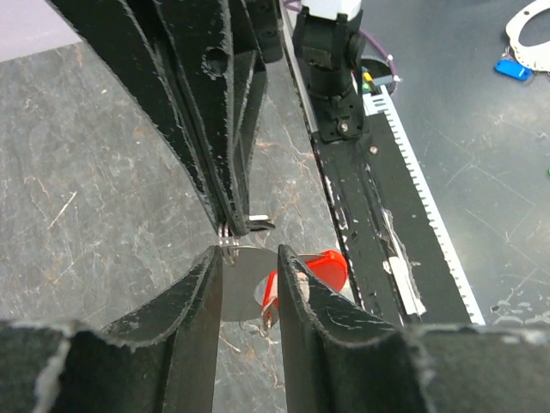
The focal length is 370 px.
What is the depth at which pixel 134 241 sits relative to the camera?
51.2cm

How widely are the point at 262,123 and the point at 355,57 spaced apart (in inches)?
6.73

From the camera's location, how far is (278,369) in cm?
42.8

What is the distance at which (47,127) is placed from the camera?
0.620 m

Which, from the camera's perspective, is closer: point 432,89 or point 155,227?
point 155,227

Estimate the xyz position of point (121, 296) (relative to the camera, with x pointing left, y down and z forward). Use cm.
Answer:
(20.4, 11.9, 48.0)

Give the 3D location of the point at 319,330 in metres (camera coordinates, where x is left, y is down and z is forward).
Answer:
(-0.008, 0.024, 0.072)

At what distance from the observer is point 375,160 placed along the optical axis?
529mm

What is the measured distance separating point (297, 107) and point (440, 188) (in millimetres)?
241

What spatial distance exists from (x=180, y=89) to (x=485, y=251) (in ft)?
1.485

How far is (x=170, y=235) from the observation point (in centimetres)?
51.2

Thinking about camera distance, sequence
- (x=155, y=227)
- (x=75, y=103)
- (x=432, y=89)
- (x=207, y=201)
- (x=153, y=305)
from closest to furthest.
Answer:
(x=153, y=305)
(x=207, y=201)
(x=155, y=227)
(x=432, y=89)
(x=75, y=103)

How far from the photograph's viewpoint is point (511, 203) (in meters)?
0.485

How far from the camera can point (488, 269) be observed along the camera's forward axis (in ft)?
1.487

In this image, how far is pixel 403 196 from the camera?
1.647 feet

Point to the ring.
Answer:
(229,248)

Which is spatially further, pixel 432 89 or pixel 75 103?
pixel 75 103

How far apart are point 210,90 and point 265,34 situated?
0.048 meters
